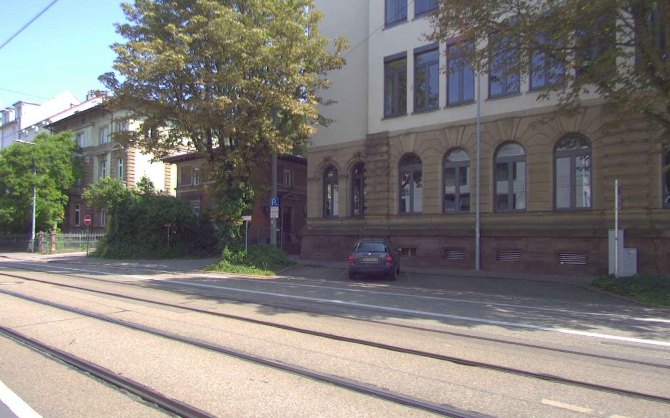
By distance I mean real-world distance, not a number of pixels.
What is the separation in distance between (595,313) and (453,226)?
10736 millimetres

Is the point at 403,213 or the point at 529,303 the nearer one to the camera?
the point at 529,303

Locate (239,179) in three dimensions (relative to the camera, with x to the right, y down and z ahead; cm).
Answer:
(-420, -125, 1871)

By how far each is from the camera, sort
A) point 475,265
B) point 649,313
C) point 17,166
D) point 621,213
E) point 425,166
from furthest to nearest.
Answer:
point 17,166 → point 425,166 → point 475,265 → point 621,213 → point 649,313

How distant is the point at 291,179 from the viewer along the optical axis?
33169mm

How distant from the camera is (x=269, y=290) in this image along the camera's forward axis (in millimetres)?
11426

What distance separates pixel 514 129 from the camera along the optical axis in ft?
60.8

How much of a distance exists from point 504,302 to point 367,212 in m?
12.3

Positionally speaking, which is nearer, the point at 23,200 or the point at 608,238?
the point at 608,238

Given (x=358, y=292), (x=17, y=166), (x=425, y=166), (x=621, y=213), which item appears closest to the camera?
(x=358, y=292)

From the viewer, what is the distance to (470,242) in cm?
1907

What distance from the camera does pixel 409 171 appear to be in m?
21.4

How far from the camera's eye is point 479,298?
35.1 ft

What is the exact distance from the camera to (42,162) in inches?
1332

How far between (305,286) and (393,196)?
1008 centimetres

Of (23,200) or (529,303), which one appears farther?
(23,200)

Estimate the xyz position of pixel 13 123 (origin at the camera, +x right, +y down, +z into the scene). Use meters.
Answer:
(-40.80, -10.63, 51.92)

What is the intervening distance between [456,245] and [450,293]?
26.2ft

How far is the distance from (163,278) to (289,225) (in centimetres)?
1939

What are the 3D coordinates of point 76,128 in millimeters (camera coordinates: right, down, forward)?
(-25855, -7907, 41414)

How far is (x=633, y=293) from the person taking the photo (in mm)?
11419

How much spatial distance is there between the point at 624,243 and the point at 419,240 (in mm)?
8070

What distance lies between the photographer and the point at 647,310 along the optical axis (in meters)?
9.40
